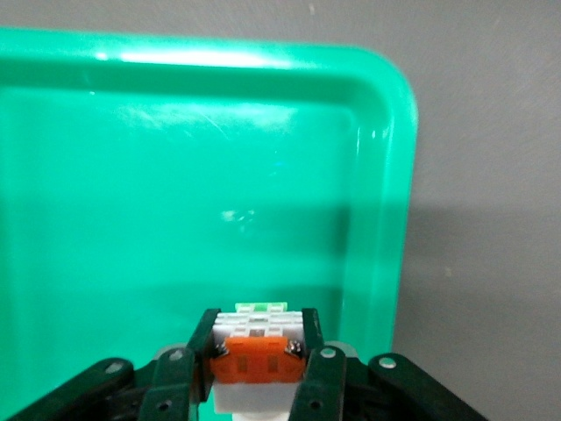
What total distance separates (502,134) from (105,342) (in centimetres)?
28.1

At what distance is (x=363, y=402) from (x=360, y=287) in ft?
0.303

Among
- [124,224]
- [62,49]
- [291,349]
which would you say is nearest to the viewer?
[291,349]

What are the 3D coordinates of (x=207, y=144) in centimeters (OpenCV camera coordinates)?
(-4.5, -4.1, 20.0)

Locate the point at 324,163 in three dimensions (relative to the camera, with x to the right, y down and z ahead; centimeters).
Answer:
(2.5, -3.0, 20.1)

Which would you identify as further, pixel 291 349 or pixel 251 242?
pixel 251 242

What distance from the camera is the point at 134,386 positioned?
0.356 feet

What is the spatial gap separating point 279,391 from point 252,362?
0.017 meters

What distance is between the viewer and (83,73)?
0.594 feet

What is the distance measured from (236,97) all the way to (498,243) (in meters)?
0.182

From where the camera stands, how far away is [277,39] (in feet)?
0.623

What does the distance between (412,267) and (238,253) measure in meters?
0.109

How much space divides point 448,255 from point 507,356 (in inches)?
3.26

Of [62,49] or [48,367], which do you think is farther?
[48,367]

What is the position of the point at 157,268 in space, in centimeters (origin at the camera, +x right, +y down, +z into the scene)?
(-8.0, 3.5, 21.5)

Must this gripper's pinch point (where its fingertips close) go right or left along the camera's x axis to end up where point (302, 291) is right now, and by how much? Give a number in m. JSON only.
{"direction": "right", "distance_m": 0.023}

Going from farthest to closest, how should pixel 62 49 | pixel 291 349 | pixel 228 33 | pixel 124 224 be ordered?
pixel 124 224
pixel 228 33
pixel 62 49
pixel 291 349

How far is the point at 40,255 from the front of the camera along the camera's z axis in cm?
21.4

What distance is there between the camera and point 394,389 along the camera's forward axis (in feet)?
0.320

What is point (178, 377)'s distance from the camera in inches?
3.99

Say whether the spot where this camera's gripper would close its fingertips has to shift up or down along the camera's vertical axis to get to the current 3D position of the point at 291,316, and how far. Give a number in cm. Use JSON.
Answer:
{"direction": "up", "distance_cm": 1.9}

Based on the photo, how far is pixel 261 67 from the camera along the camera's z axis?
167 mm

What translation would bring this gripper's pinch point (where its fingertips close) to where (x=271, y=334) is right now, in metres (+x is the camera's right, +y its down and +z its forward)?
(0.006, -0.015, -0.032)

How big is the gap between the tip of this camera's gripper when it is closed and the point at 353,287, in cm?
6.7

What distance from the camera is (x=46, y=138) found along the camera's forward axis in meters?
0.201

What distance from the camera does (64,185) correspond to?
8.11 inches

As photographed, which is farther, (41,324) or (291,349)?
(41,324)
